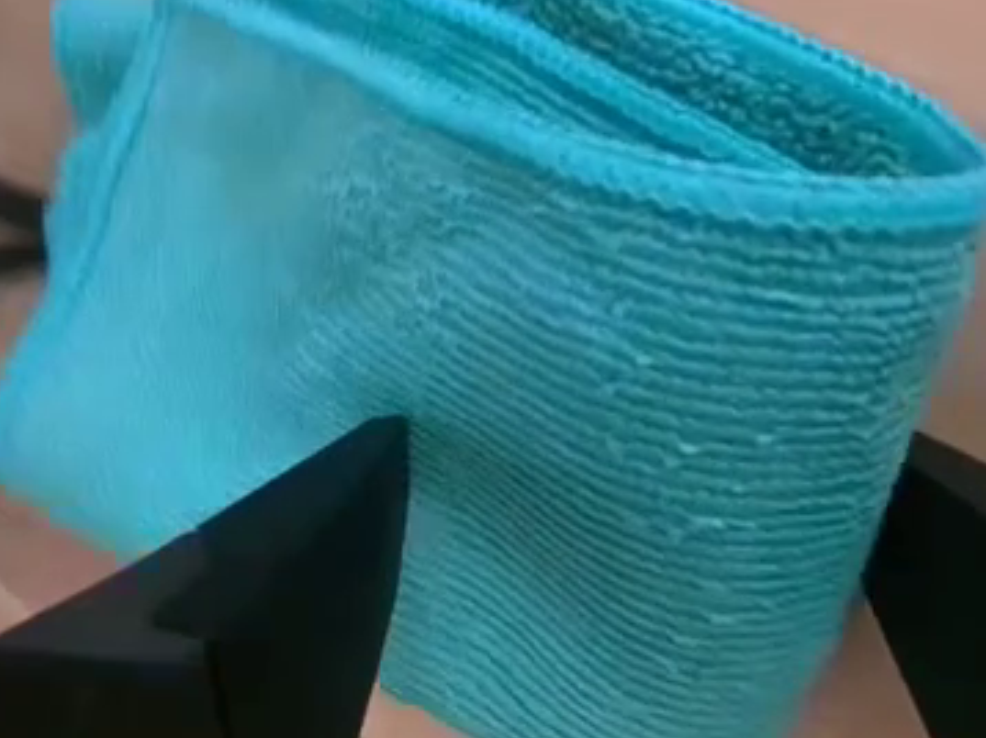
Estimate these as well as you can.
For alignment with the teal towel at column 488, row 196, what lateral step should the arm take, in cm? 1.7 cm left
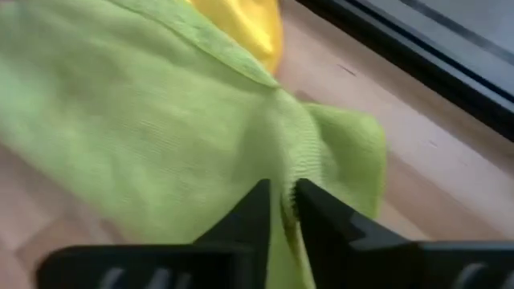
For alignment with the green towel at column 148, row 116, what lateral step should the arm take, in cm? 8.3 cm left
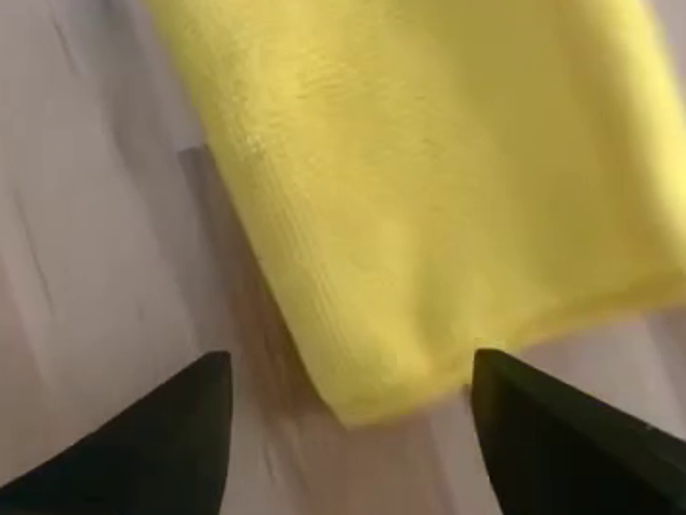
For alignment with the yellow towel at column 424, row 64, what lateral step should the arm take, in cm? 1.7 cm right
